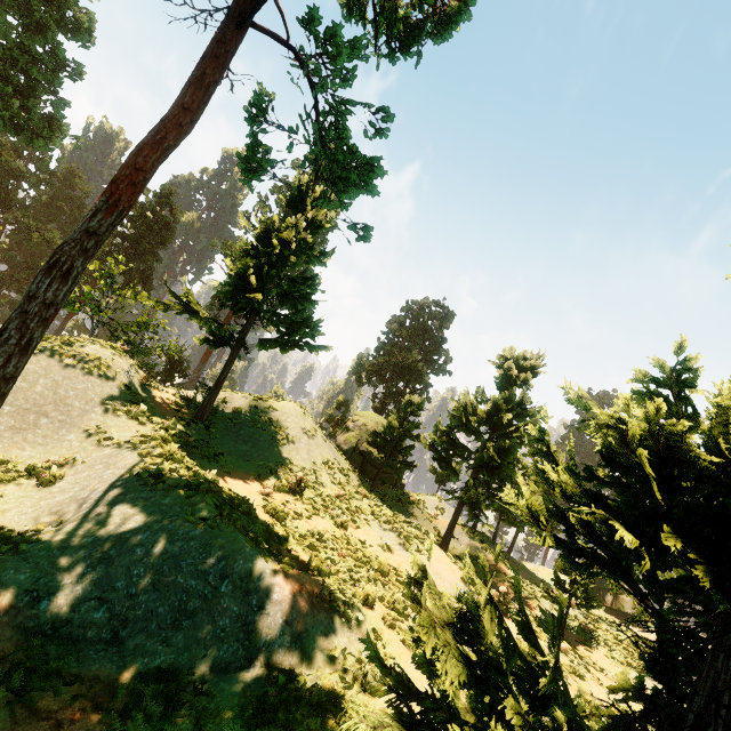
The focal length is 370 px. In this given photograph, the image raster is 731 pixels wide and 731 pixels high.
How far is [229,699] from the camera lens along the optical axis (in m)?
5.86

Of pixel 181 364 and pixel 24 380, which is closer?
pixel 24 380

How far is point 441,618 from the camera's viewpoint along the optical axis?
6.66 feet

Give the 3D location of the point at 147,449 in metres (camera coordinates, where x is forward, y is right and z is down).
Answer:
(10.59, -6.30, 2.43)

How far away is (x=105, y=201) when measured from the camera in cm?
807

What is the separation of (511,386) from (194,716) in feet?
53.7

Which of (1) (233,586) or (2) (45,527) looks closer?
(1) (233,586)

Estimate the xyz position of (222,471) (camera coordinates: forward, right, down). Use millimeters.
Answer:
(13102, -5138, 3787)

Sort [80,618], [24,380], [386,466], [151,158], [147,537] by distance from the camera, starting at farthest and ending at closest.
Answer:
[386,466], [24,380], [151,158], [147,537], [80,618]

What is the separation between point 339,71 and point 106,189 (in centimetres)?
655

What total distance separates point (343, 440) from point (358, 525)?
10.3m

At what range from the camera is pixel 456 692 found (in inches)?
118

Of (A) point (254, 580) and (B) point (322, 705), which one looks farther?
(A) point (254, 580)

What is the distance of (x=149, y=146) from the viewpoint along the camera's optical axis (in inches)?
324

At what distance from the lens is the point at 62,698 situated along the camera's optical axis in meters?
5.37

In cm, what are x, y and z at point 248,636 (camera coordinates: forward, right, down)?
(670, -214, 497)

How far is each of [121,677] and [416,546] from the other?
10109mm

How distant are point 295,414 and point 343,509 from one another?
233 inches

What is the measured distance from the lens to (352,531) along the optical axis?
13.7 m

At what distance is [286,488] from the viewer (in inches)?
557

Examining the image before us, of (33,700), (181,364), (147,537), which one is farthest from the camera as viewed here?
(181,364)

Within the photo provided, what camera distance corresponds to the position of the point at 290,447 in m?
16.7

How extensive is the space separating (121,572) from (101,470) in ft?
13.3
